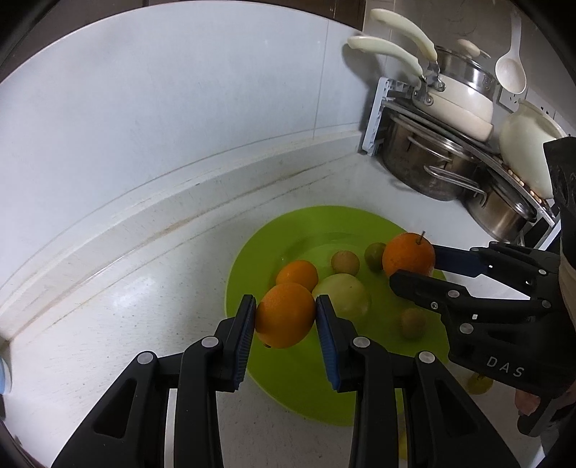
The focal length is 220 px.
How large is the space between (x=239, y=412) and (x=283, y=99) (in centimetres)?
32.8

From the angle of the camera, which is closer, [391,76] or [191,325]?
[191,325]

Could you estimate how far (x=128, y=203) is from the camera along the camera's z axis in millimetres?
187

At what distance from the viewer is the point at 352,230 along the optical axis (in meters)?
0.236

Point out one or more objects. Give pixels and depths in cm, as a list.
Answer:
- smooth orange [285,315]: 10.3 cm
- green plate [251,252]: 19.9 cm
- white bench [125,324]: 15.6 cm

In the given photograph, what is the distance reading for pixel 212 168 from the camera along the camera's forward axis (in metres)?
0.237

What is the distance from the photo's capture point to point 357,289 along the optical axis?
0.495 feet

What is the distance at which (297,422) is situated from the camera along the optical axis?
0.124 m

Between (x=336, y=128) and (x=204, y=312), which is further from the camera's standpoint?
(x=336, y=128)

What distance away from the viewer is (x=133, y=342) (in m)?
0.147

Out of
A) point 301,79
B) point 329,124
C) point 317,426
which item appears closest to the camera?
point 317,426

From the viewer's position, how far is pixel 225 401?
0.130 m

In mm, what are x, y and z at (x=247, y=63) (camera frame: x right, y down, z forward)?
(-40, -192, 174)

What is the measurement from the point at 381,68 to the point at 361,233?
1.131 feet

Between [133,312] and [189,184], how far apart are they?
147 millimetres

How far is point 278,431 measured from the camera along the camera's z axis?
11.8 cm

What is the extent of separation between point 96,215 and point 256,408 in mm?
233

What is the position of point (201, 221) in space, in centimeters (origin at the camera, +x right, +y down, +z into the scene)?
(-10.0, -2.7, 24.8)
